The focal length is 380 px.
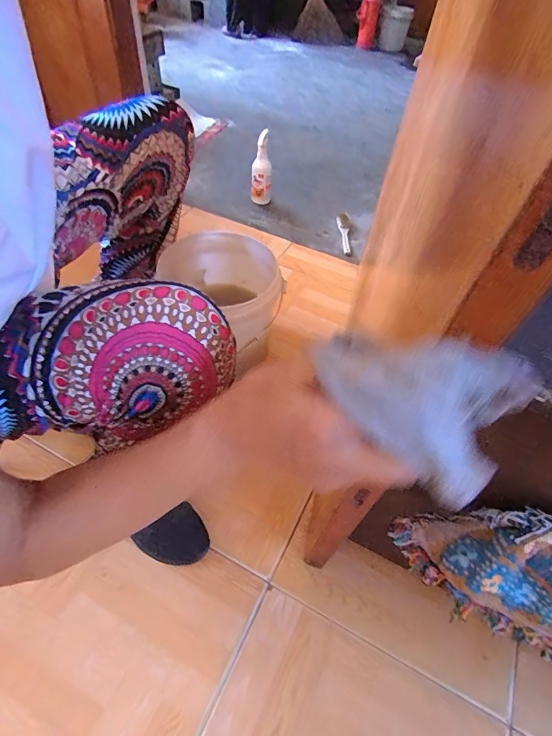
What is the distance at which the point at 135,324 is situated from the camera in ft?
0.99

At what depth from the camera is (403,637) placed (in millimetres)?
615

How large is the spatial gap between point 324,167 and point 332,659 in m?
1.69

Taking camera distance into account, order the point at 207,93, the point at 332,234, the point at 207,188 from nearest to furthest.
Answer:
the point at 332,234 → the point at 207,188 → the point at 207,93

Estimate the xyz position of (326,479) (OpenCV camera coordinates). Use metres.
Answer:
(0.032, 0.071, 0.246)

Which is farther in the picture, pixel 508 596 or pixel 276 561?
pixel 276 561

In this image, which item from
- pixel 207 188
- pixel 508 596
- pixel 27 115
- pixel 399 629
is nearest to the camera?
pixel 27 115

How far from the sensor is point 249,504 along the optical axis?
713 mm

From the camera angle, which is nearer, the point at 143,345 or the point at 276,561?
the point at 143,345

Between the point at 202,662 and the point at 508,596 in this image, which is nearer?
the point at 508,596

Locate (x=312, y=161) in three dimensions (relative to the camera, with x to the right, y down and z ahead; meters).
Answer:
(0.155, -0.876, 1.625)

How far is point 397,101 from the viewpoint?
2041mm

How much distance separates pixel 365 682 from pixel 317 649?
3.17 inches

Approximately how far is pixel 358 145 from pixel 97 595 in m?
1.98

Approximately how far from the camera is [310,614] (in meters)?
0.63

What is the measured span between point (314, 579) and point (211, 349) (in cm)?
52.2

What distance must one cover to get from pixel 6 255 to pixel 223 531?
0.58m

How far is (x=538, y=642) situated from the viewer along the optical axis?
44.9 centimetres

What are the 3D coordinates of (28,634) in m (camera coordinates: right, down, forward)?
(-0.376, 0.405, 0.582)

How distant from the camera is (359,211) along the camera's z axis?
1347 millimetres

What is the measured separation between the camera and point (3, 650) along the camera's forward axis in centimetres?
56.9

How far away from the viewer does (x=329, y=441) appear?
9.00 inches

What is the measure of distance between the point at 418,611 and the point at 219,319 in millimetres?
612
